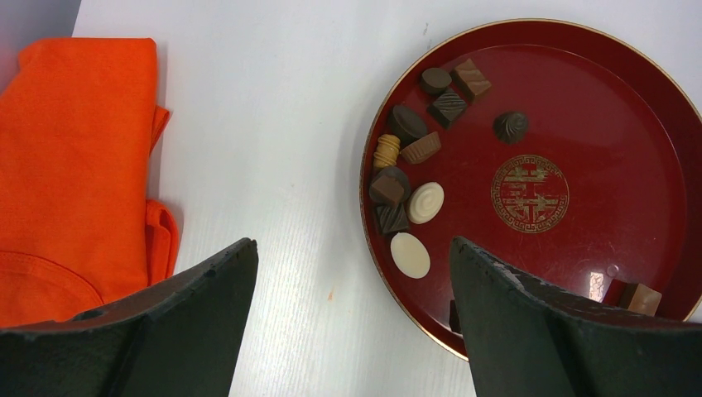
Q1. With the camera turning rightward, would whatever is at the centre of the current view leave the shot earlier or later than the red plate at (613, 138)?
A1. earlier

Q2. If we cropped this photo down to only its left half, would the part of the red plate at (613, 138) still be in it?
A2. no

